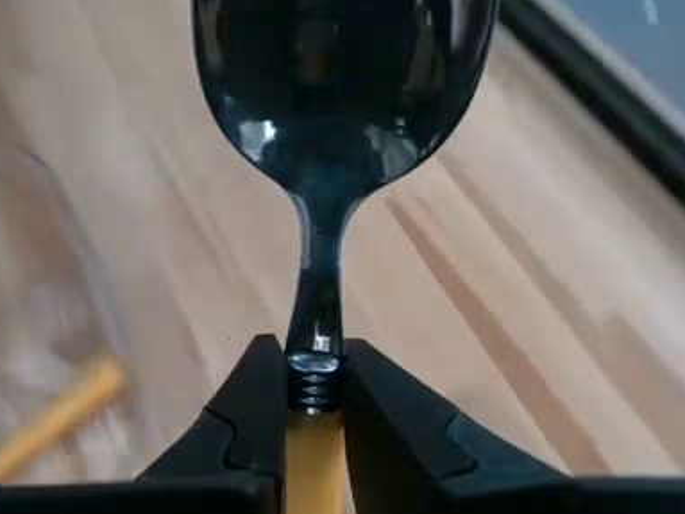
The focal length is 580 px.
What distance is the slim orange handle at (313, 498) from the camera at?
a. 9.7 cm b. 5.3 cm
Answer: a
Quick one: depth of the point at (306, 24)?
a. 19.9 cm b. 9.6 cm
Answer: b
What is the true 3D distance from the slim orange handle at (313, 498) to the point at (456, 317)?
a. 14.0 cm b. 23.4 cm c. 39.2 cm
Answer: b
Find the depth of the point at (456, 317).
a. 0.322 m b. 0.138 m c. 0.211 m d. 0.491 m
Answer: a
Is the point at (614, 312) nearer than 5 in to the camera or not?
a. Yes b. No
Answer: b
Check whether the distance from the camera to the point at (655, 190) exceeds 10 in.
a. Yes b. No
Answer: a
